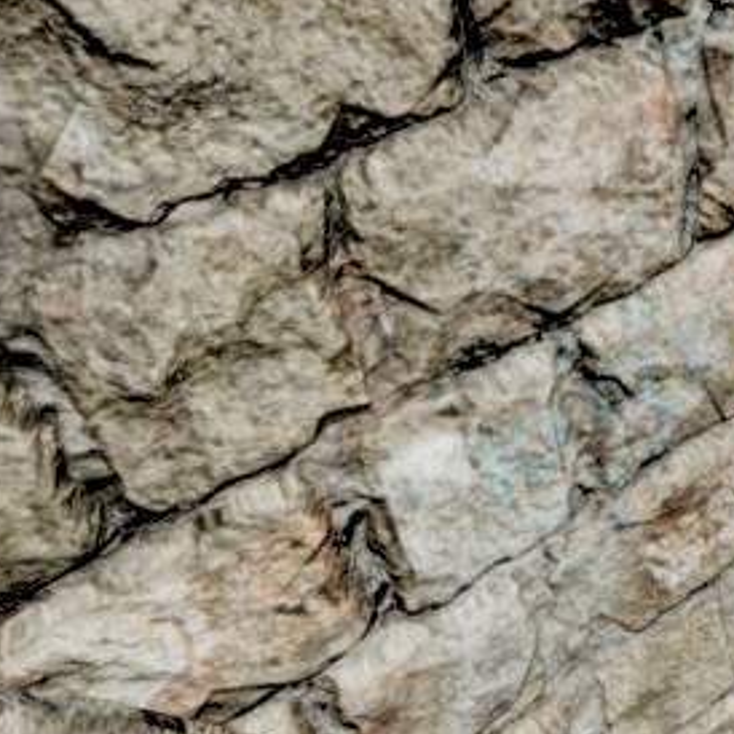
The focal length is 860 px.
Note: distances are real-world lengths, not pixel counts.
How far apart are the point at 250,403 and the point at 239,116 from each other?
0.41 m

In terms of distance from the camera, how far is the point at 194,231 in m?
1.13

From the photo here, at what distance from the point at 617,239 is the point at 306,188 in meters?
0.54

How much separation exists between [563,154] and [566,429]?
1.70ft

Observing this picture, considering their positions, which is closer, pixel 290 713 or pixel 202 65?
pixel 202 65

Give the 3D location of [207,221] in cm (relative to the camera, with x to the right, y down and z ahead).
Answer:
(-19, -19, 113)

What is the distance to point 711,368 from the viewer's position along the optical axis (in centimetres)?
160

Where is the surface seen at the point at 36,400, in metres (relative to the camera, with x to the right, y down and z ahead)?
(-0.38, 0.02, 1.18)

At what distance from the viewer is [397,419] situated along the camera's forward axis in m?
1.39

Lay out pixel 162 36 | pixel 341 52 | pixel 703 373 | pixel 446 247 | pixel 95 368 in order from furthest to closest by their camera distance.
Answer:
pixel 703 373 → pixel 446 247 → pixel 95 368 → pixel 341 52 → pixel 162 36

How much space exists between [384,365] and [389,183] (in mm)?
287

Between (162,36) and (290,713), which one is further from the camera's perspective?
(290,713)

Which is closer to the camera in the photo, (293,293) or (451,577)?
(293,293)

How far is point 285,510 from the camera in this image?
1.40 metres

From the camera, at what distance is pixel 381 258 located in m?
1.24

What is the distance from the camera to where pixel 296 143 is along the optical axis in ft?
3.64

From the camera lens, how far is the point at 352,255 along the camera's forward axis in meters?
1.22

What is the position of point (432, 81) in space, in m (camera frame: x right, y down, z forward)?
(0.08, -0.39, 1.12)

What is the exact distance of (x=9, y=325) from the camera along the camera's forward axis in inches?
44.1

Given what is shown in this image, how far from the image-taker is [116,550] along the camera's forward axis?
1330 mm

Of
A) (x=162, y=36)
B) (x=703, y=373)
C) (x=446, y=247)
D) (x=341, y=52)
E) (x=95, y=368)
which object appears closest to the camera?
(x=162, y=36)

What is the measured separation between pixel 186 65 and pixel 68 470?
0.54 m

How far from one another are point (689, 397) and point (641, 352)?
186 mm
